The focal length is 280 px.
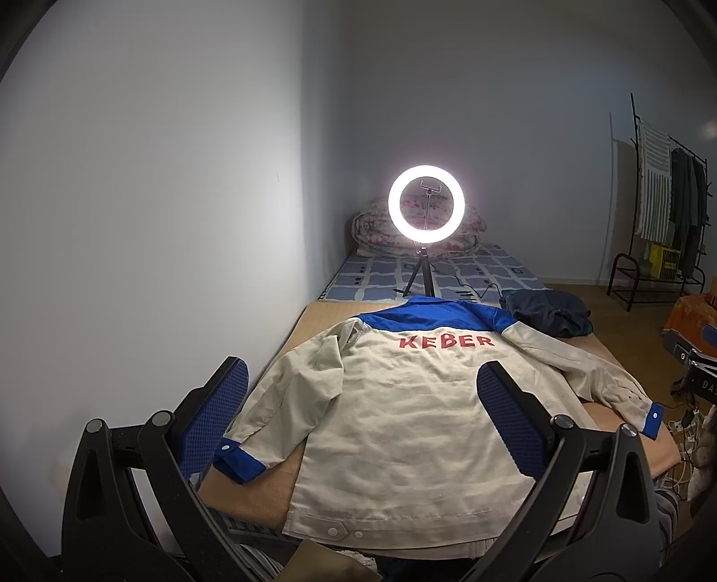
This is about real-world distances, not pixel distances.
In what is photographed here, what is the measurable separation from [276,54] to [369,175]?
1378mm

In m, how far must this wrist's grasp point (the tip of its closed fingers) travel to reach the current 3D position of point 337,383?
0.494

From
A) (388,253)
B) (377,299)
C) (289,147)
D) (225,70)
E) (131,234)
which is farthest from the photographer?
(388,253)

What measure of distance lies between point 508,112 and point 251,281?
2131mm

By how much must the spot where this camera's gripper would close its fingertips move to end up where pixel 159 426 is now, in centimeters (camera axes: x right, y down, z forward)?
(-6.4, 1.1, -6.8)

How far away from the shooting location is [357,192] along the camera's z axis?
5.950ft

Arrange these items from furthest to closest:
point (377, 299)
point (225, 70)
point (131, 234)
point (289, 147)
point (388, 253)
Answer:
point (388, 253), point (377, 299), point (289, 147), point (225, 70), point (131, 234)

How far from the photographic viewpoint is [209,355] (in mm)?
464

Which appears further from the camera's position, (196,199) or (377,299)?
(377,299)

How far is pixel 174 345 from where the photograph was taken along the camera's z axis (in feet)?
1.210

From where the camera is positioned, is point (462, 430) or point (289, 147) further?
point (289, 147)

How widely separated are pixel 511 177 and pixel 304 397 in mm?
2046

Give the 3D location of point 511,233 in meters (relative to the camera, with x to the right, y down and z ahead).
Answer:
(1.197, -0.387, 1.902)

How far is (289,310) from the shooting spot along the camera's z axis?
84.1 centimetres

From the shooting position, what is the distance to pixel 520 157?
5.524 ft

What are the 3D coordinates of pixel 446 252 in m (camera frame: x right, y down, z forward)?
(0.498, -0.175, 1.520)

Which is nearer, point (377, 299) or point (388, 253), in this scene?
point (377, 299)

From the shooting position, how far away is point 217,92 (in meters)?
0.373

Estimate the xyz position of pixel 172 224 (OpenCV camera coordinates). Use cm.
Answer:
(-28.7, -9.1, 34.9)

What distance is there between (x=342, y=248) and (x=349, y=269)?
6.47 inches

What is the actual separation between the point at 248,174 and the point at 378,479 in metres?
0.666

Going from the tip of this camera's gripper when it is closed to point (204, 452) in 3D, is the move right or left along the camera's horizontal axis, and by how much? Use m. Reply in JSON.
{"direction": "left", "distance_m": 0.053}

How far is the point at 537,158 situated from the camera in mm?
1653

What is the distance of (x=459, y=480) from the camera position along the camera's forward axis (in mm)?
345

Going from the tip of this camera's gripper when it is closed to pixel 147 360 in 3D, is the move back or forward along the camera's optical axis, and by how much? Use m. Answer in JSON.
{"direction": "forward", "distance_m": 0.174}

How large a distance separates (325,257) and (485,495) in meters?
1.068

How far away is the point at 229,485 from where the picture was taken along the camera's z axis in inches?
13.60
